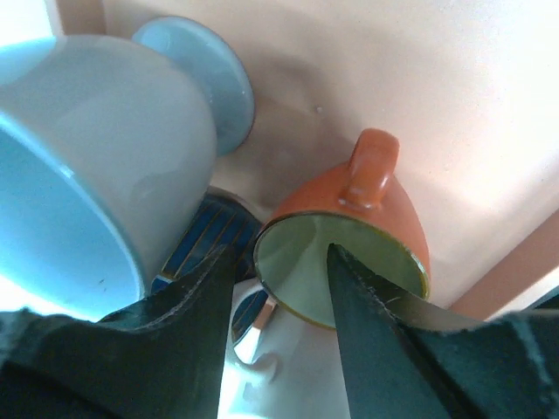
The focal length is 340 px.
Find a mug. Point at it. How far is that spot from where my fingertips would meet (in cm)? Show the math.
Where the fingertips would meet: at (280, 250), depth ≈ 14.9 cm
Mug: at (355, 207), depth ≈ 11.0 cm
Forward = object depth − fingertip depth = 11.0 − 14.9 = -3.9 cm
Right of the fingertips ≈ 2.4 cm
Down from the fingertips ≈ -1.8 cm
Total distance = √(forward² + right² + down²) = √((-3.9)² + 2.4² + (-1.8)²) = 4.9 cm
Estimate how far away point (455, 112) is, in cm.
12.8
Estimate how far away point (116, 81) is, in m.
0.10
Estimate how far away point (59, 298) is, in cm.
11.9
